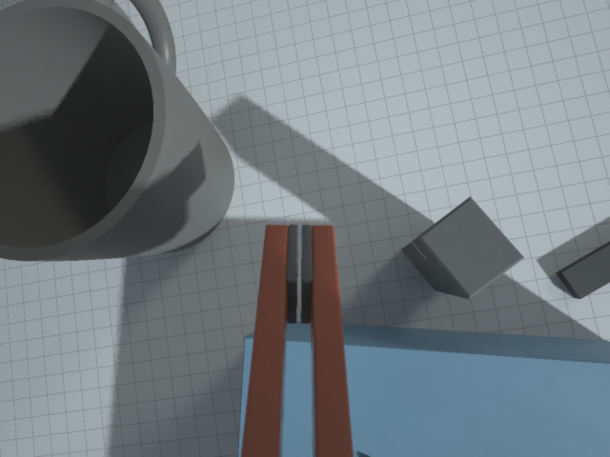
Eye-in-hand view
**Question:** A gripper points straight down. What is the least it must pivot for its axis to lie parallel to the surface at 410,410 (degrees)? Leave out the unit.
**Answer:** 90

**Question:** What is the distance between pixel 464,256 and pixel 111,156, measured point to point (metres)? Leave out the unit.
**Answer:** 0.175

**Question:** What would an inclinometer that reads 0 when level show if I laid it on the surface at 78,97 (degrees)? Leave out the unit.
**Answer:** 85

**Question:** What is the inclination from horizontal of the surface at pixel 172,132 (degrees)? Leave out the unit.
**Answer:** 88

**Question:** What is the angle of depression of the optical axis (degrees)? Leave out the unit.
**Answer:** 79

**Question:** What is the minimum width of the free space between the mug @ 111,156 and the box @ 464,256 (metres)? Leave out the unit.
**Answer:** 0.077

